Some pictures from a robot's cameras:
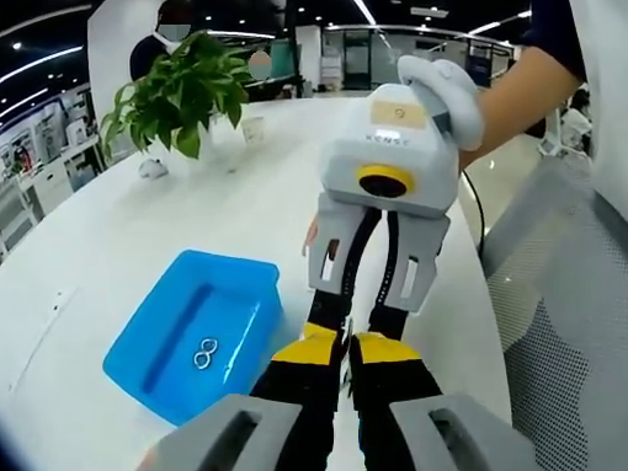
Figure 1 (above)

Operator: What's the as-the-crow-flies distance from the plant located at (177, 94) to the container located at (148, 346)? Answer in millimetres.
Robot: 424 millimeters
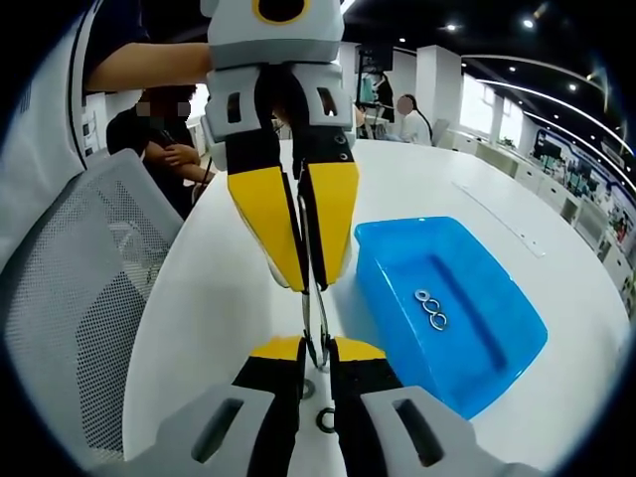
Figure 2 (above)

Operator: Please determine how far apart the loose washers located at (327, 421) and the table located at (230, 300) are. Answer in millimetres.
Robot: 133 millimeters
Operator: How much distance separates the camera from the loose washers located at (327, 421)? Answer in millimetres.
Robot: 101 millimeters
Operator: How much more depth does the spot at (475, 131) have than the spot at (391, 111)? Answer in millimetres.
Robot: 1306 millimeters
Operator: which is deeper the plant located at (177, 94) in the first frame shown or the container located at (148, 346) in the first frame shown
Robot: The plant
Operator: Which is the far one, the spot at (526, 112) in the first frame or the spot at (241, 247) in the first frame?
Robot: The spot at (241, 247) in the first frame
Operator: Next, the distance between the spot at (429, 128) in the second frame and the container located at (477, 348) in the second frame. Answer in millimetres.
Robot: 2429 millimeters
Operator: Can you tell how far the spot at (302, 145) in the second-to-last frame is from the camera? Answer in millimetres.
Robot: 696 millimeters
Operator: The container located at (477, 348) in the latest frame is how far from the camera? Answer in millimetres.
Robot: 129 millimeters
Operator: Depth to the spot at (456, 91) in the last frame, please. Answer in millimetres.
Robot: 2691 millimeters
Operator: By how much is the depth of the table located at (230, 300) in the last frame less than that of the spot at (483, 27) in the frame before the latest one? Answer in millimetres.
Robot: 3292 millimeters
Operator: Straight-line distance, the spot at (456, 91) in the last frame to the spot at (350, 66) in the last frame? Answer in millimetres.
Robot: 2178 millimeters
